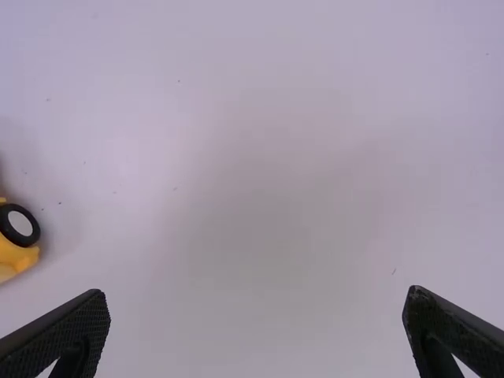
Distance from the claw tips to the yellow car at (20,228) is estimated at 15.2 cm.
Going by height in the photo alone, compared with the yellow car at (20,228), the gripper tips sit lower.
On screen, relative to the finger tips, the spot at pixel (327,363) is lower.
